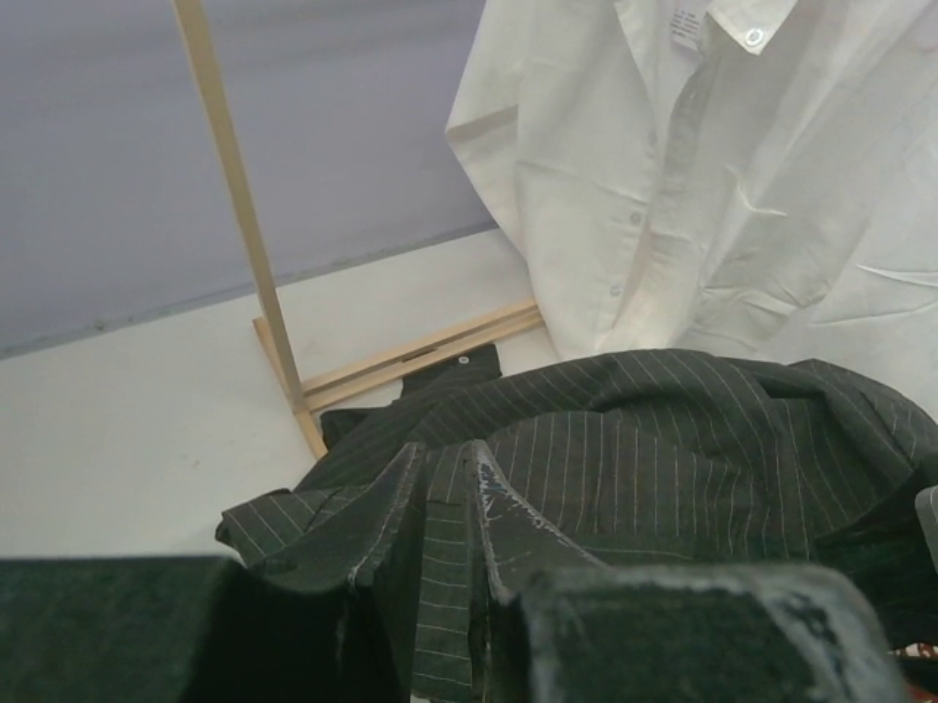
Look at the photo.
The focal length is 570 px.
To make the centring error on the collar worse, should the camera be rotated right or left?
left

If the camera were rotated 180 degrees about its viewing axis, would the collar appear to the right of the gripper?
no

